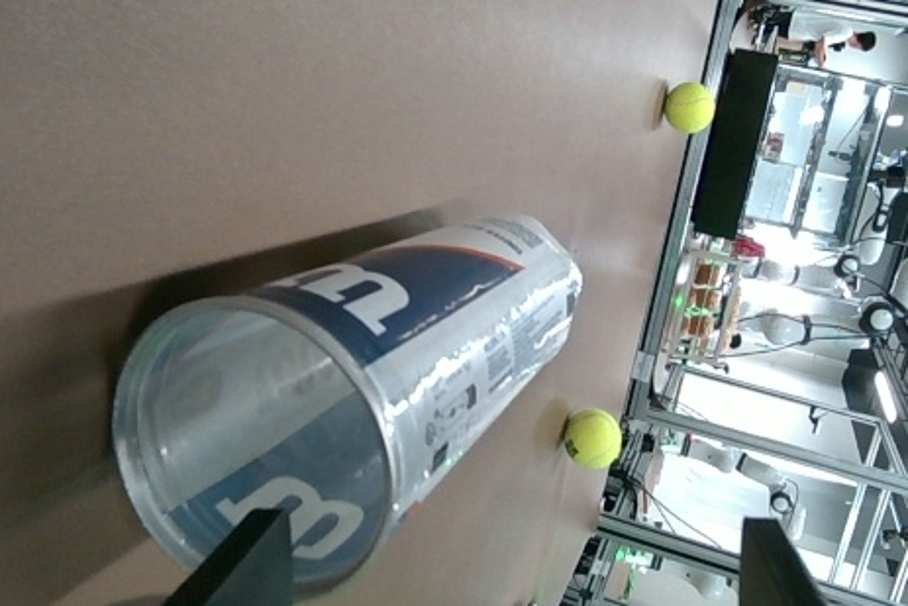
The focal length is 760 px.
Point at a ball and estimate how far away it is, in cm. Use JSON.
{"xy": [591, 434], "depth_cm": 86.0}
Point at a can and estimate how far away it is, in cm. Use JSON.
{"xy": [320, 395], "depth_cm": 23.8}
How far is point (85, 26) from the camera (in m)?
0.148
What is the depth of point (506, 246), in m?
0.292
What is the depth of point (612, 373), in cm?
116.8
